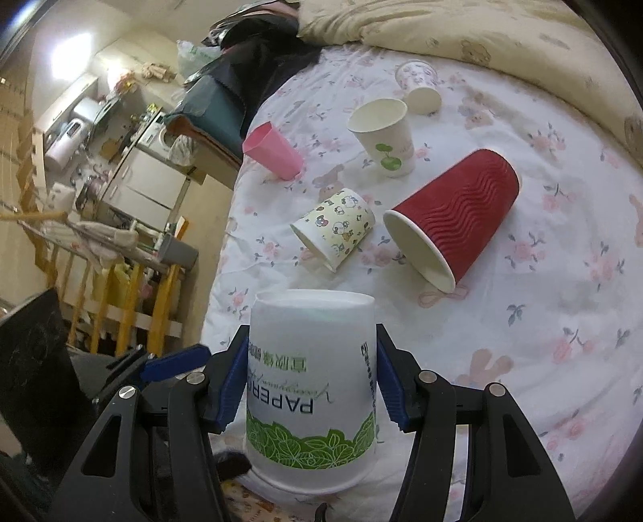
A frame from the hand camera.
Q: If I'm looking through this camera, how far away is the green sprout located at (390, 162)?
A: 253 mm from the camera.
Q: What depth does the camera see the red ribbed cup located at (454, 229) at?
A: Roughly 149 mm from the viewpoint.
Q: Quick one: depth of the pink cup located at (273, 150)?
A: It's about 346 mm away.
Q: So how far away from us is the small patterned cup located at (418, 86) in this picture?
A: Approximately 245 mm.
